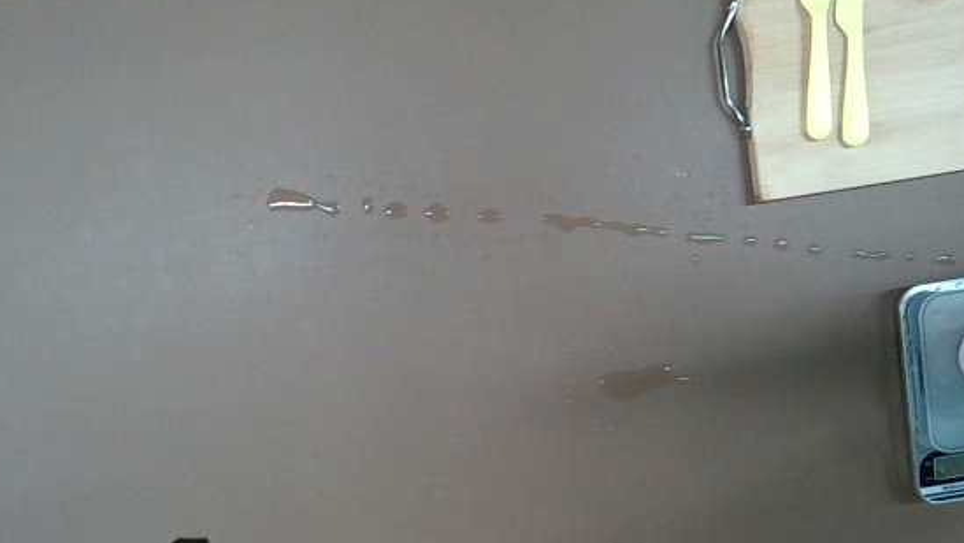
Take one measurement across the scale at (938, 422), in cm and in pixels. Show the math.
Real size ≈ 20.4 cm
Edges: (954, 280), (954, 501)
Size in pixels = 501 - 280 = 221 px
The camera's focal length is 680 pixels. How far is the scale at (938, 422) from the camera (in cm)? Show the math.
Depth = focal length * real size / size in pixels = 680 * 20.4 / 221 = 62.8 cm
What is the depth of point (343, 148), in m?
0.60
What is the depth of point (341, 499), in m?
0.63
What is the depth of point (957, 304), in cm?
58.5
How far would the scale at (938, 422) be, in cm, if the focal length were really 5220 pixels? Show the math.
Depth = focal length * real size / size in pixels = 5220 * 20.4 / 221 = 481.8 cm
